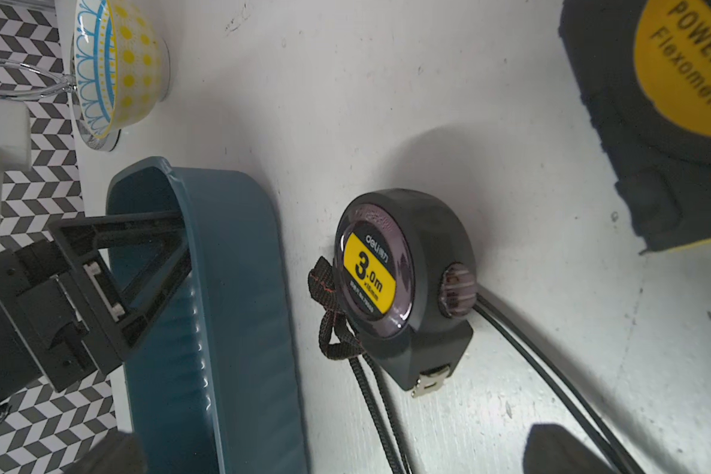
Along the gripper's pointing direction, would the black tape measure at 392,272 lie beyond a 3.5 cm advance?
yes
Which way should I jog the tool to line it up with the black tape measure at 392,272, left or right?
right
